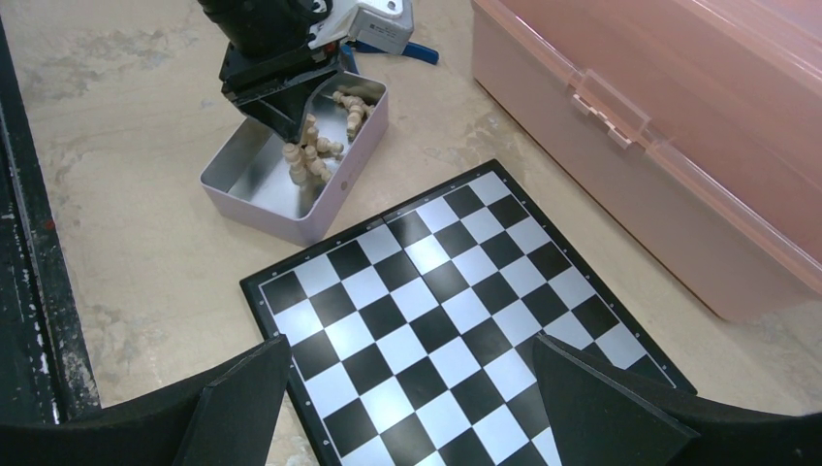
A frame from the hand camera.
Operator: Would the hand remain short of the board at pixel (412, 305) following a 100 mm forward move along its axis?
Robot: Yes.
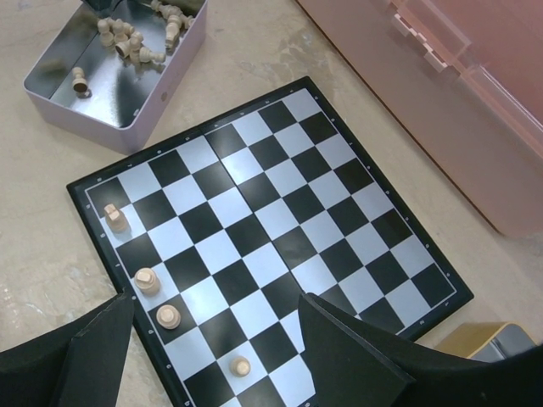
Operator: Would the hand remain short of the board at pixel (259, 203) following a 300 mm forward move along its axis?
Robot: No.
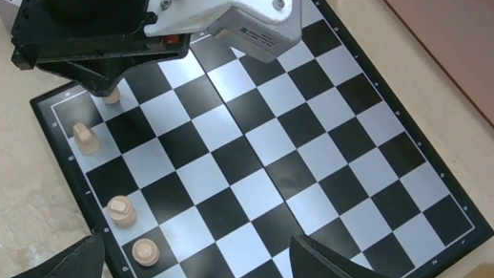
Operator: Would the hand remain short of the light tan pawn at pixel (121, 209) following a 200 mm forward move along its axis?
Robot: No.
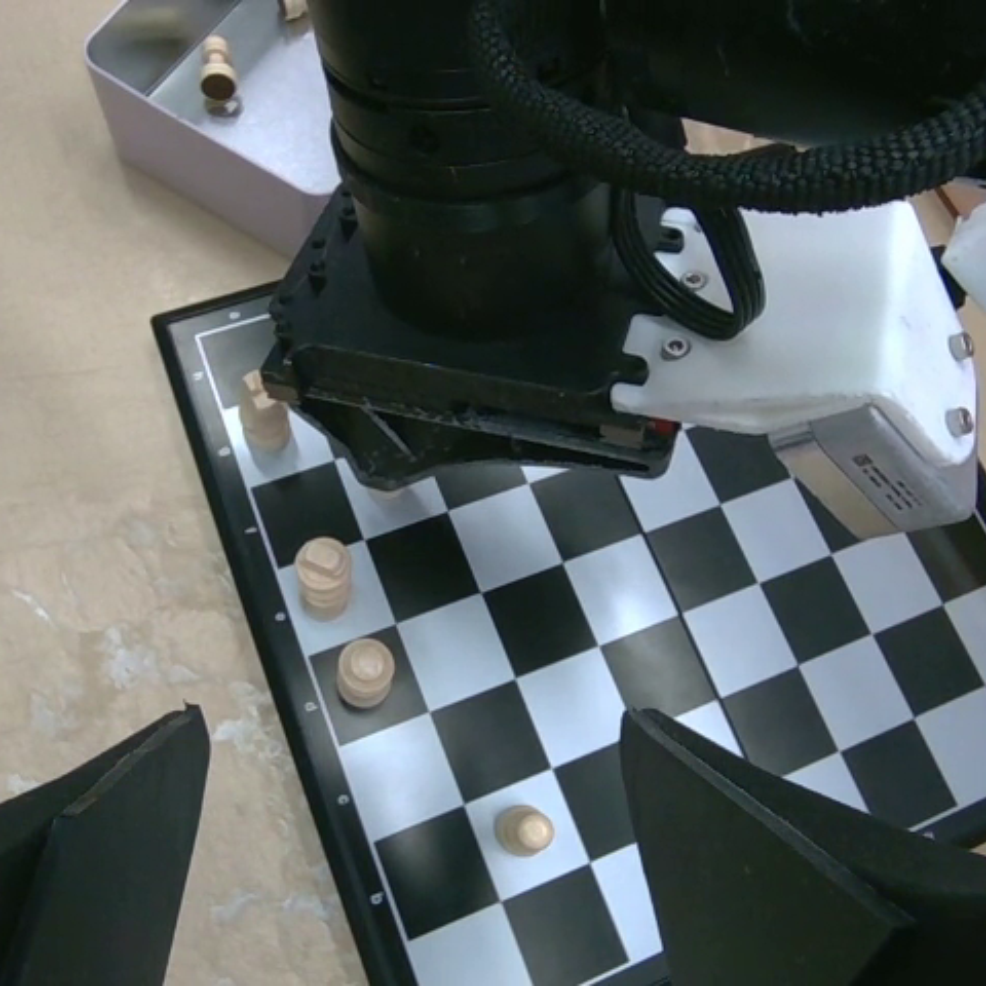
Operator: Would the hand remain short of the board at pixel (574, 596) following a 70 mm forward move along its axis?
Robot: Yes.
